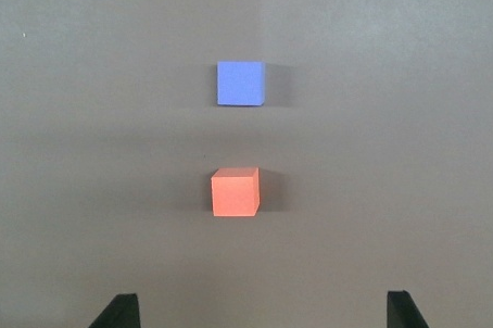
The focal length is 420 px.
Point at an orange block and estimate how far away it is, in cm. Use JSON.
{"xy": [235, 185], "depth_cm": 61.6}
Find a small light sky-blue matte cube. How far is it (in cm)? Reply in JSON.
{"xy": [239, 78], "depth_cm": 58.3}
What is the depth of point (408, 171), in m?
0.655
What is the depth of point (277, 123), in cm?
65.5
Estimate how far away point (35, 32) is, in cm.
65.1
